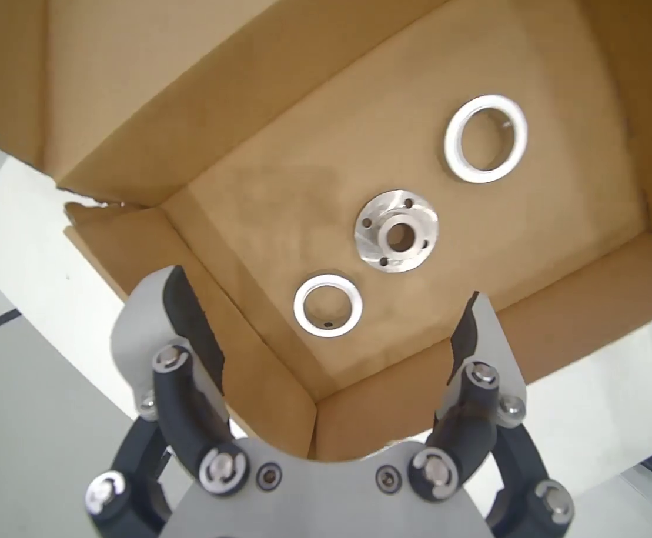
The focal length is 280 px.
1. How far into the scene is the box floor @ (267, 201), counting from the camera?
~19.5 cm
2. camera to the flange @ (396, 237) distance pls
~19.5 cm
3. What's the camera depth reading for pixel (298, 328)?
~22.1 cm
